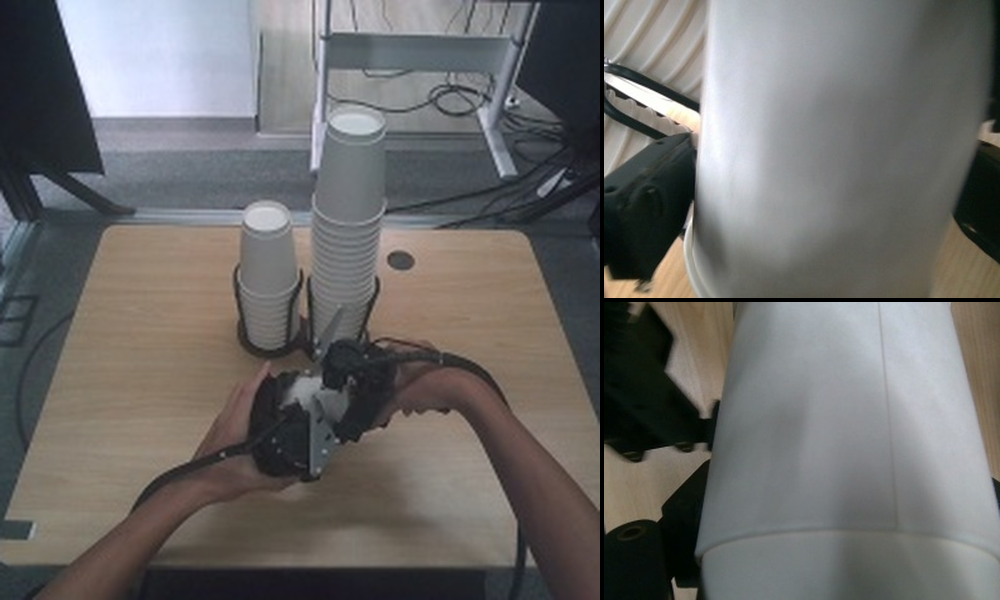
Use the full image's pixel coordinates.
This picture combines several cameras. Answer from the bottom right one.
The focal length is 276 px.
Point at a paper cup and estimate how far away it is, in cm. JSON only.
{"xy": [852, 429], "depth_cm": 6.1}
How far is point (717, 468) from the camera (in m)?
0.073
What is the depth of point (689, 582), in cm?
7.9
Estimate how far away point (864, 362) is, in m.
0.066
